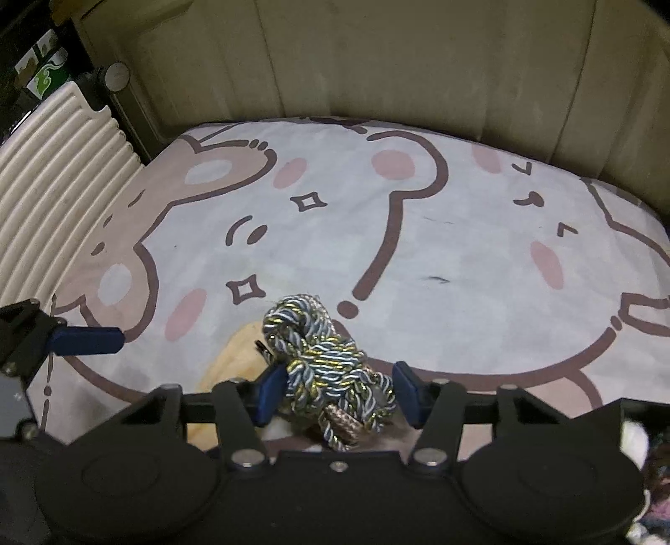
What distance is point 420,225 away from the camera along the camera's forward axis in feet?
0.820

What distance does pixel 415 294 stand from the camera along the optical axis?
0.716 ft

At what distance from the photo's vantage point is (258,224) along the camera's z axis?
0.270 m

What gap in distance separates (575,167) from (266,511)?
41.7 cm

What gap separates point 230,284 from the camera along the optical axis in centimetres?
24.0

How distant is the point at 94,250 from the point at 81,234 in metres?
0.067

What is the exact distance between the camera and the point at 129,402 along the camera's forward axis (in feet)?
0.633

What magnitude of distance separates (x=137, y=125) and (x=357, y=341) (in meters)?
0.561

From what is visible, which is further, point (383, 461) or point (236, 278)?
point (236, 278)

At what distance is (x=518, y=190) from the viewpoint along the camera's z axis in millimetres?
262

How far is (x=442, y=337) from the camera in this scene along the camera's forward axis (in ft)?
0.656

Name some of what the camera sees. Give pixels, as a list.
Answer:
- ribbed cream panel (50, 168)

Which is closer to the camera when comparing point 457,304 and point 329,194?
point 457,304

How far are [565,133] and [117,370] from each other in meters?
0.505

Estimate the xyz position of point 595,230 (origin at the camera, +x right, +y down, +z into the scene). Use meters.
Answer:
(0.253, -0.061, 0.232)

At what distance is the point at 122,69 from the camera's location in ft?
0.918

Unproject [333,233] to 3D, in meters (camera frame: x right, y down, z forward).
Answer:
(-0.007, -0.048, 0.255)

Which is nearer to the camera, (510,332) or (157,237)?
(510,332)
